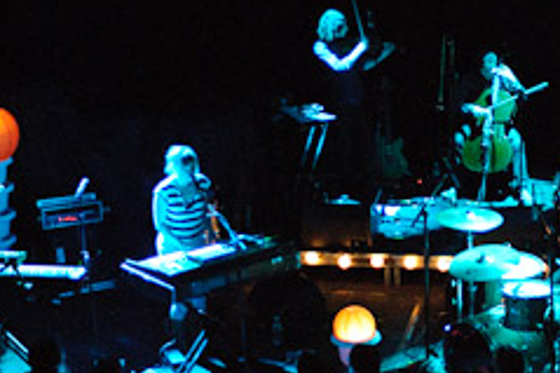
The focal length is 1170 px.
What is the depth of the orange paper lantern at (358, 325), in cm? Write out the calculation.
Endpoints: (331, 325), (377, 325)
Physical size ≈ 31.2 cm
Apparent size = 377 − 331 = 46 px
Depth = focal length × physical size ÷ apparent size = 1170 × 31.2 ÷ 46 = 793.6 cm
